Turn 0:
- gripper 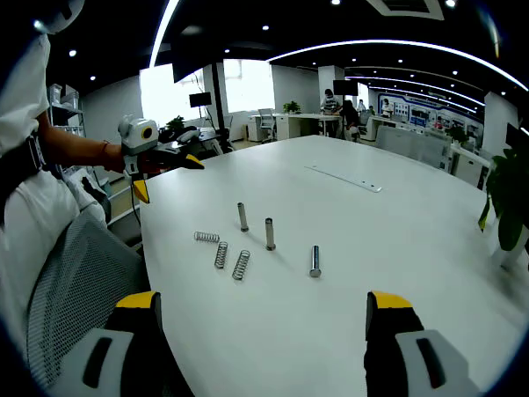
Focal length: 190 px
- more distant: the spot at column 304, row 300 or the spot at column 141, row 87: The spot at column 141, row 87.
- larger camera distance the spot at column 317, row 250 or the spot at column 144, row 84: The spot at column 144, row 84.
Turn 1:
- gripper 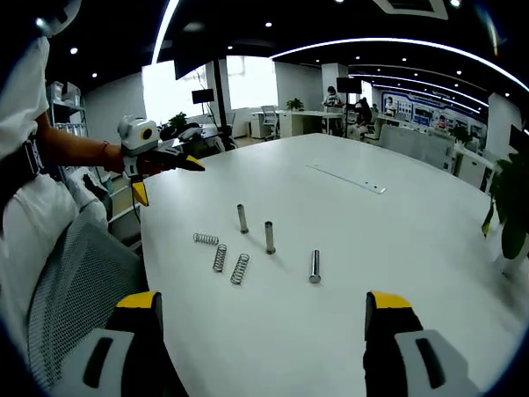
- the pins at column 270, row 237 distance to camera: 0.29 m.
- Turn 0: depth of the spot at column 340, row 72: 4.60 m.
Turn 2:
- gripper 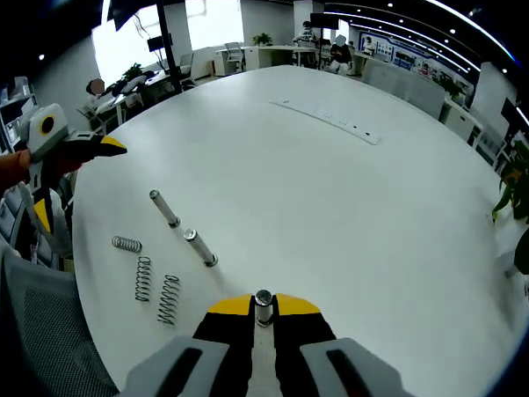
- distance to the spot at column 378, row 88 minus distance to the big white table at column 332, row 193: 0.45 m.
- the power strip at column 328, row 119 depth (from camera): 0.38 m.
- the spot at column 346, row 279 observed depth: 0.16 m.
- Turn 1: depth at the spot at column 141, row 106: 3.27 m.
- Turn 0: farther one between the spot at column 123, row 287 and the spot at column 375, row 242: The spot at column 375, row 242.
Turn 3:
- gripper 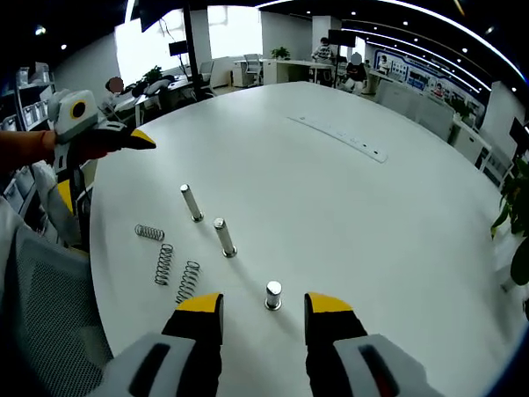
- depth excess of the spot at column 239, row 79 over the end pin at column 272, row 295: 3.81 m.
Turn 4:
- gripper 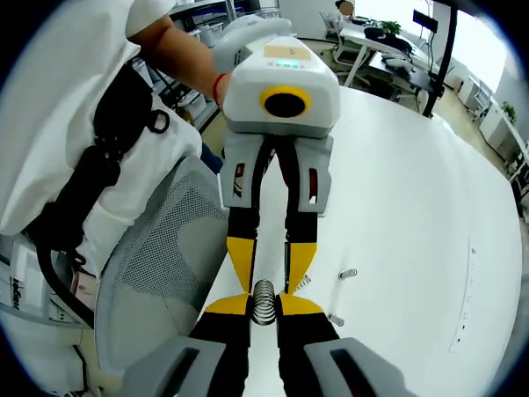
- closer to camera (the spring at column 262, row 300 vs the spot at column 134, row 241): The spring at column 262, row 300.
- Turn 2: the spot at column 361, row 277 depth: 0.16 m.
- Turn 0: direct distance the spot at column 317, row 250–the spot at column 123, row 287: 0.33 m.
